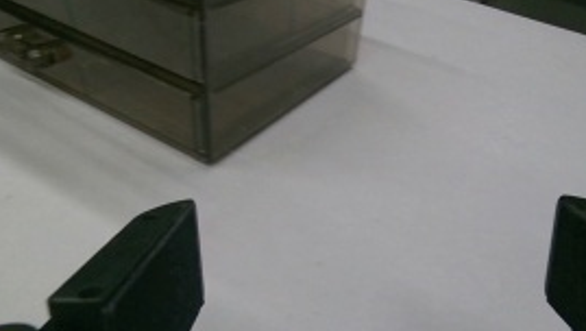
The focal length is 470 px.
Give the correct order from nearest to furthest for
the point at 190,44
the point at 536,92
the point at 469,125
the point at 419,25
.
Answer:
1. the point at 190,44
2. the point at 469,125
3. the point at 536,92
4. the point at 419,25

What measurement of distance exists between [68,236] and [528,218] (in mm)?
185

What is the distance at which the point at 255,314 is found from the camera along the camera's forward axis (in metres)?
0.154

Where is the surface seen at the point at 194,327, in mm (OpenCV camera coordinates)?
(-31, 51, 149)

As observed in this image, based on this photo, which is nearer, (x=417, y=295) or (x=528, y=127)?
(x=417, y=295)

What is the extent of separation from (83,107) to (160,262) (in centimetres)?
18.9

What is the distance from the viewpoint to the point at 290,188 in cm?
20.5

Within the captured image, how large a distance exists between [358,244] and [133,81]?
0.120 meters

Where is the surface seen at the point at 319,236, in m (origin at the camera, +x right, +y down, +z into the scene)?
(0.011, 0.028, 0.184)

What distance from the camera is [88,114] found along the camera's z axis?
23.9 cm

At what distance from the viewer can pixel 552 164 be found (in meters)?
0.233

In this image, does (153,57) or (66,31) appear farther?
(66,31)

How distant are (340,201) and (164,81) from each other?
0.290 feet

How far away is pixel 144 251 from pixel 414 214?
0.467 ft

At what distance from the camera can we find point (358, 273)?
169mm

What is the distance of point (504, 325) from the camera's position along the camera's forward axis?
154 mm

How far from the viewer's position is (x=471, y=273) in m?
0.172

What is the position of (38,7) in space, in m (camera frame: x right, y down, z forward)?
(-0.116, -0.072, 0.230)

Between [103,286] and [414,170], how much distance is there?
6.94 inches

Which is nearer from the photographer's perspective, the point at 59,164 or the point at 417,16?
the point at 59,164

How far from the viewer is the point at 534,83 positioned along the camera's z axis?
0.308 m

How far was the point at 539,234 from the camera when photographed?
191 millimetres

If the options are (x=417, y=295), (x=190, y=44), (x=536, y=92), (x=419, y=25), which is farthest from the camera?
(x=419, y=25)
